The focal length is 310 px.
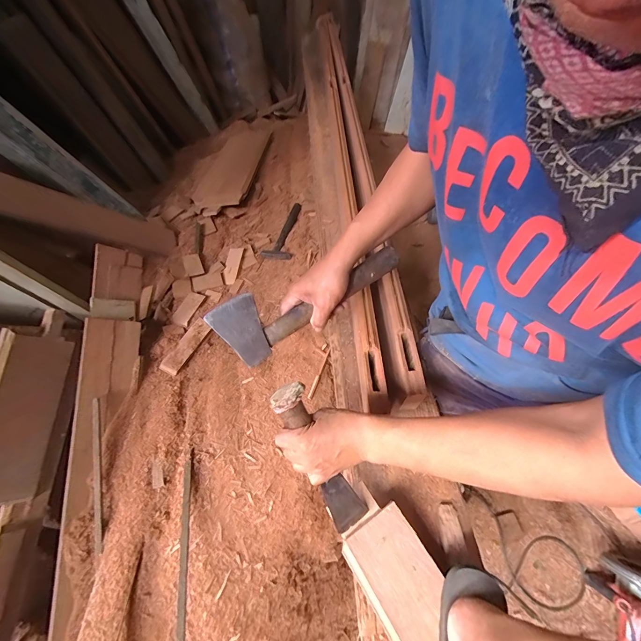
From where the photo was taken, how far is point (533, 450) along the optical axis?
0.265 m

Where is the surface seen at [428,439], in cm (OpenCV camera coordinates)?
(11.9, 13.1, 34.2)

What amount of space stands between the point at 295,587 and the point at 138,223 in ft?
3.586

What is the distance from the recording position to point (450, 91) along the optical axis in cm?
25.0

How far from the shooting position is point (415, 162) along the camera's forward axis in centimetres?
44.3

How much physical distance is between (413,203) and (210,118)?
2175 mm

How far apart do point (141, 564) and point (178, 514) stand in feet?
0.342

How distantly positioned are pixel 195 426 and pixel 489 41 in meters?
0.745

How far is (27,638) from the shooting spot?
608mm

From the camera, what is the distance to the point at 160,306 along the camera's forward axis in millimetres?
852

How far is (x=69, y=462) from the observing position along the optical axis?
0.626 m

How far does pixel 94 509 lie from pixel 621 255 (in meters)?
0.890

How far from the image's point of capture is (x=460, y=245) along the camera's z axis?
1.026 feet

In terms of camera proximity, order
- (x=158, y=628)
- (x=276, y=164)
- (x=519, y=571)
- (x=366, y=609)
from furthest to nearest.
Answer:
1. (x=276, y=164)
2. (x=519, y=571)
3. (x=158, y=628)
4. (x=366, y=609)

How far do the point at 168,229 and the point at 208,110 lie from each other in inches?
56.76

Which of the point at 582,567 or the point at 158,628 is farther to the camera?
the point at 582,567

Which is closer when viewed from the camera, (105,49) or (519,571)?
(519,571)

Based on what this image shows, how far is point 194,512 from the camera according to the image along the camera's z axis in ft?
2.082

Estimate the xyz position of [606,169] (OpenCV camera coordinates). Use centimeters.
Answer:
(14.0, -7.4, 15.2)

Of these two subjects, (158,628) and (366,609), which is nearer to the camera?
(366,609)

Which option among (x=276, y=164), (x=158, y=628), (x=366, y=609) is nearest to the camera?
(x=366, y=609)

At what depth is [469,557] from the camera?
47.5 centimetres

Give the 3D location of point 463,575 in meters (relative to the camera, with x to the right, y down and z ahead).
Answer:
(0.196, 0.348, 0.425)
